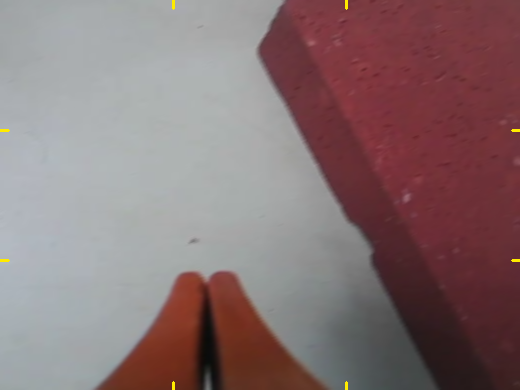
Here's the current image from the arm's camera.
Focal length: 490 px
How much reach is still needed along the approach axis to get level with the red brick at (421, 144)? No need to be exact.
10 centimetres
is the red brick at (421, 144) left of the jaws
no
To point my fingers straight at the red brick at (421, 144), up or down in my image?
up
